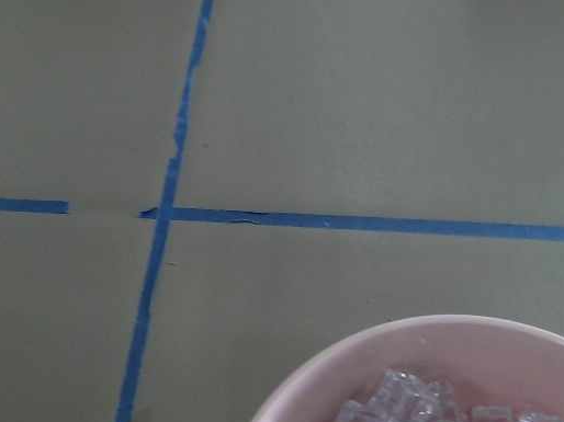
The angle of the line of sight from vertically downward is 28°.
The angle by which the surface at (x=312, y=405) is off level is 72°.
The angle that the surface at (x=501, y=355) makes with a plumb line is 15°.
